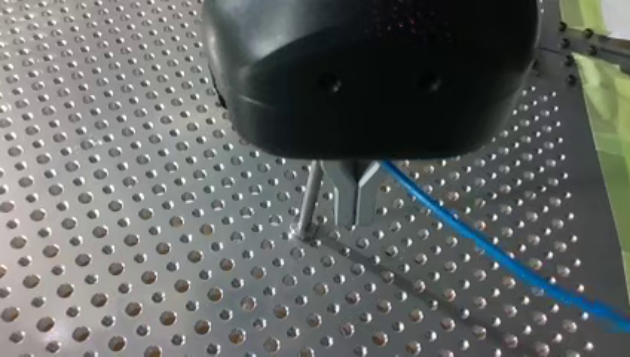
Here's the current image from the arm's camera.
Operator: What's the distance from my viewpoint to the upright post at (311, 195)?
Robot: 26.4 centimetres
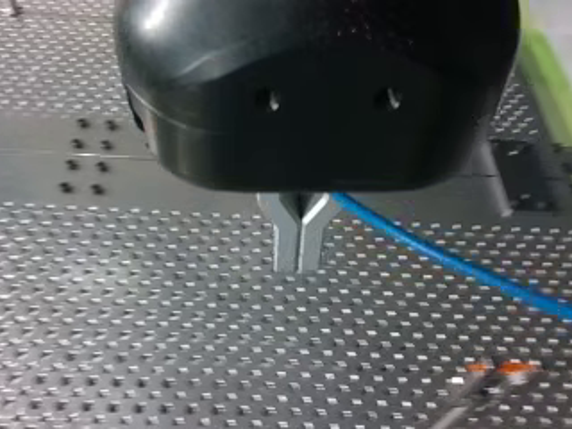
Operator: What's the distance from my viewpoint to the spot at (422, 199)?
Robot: 57.2 centimetres
